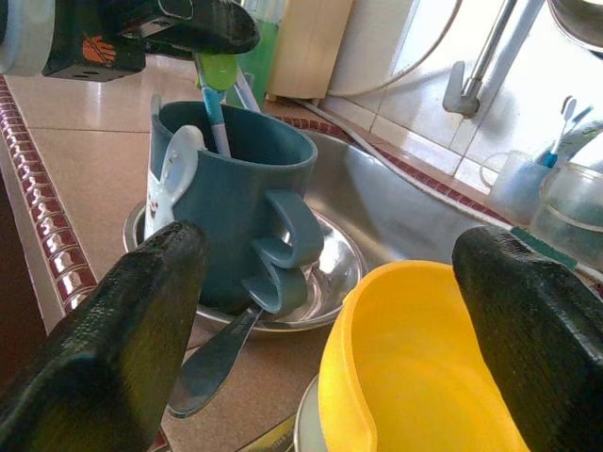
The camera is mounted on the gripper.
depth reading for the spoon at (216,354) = 13.4 cm
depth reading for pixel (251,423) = 15.5 cm
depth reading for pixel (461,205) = 50.0 cm
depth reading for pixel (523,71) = 51.5 cm
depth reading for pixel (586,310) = 6.2 cm
